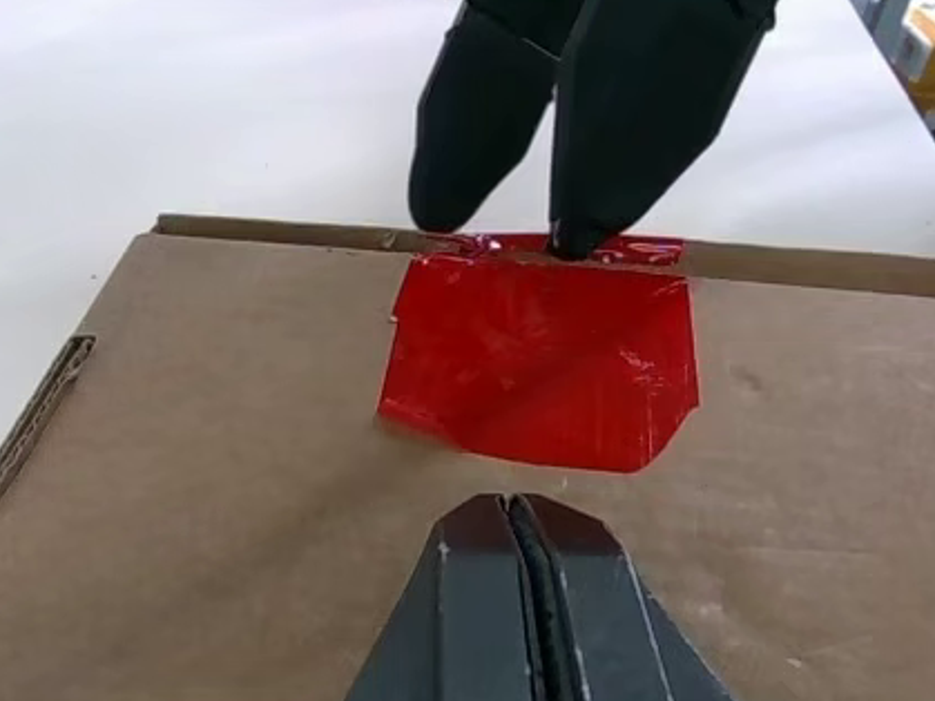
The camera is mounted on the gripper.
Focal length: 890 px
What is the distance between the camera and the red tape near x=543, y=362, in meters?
Depth: 0.126 meters.
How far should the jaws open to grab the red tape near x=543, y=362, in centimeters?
4.3 centimeters, roughly.
